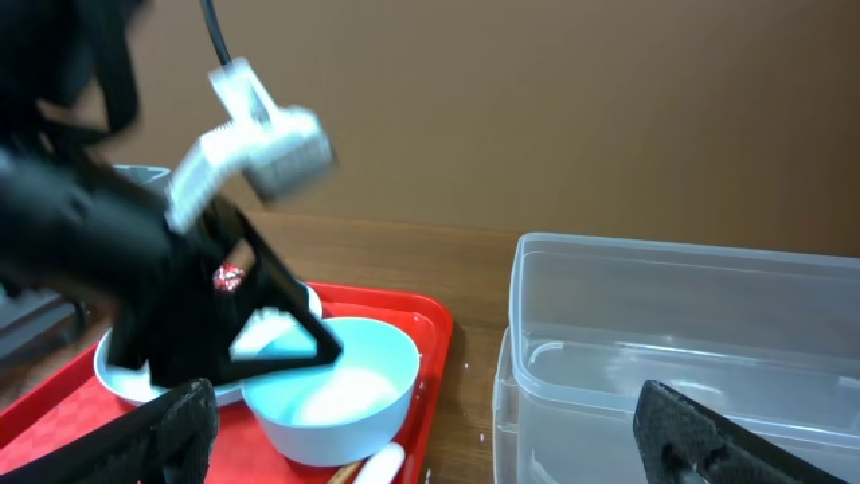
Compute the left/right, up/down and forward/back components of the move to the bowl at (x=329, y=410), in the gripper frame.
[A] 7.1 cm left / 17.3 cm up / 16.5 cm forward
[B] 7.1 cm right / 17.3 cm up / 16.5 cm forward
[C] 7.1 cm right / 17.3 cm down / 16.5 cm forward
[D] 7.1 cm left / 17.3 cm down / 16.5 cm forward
[D] 7.1 cm left / 17.3 cm down / 16.5 cm forward
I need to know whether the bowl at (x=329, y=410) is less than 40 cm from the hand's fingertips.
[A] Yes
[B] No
[A] Yes
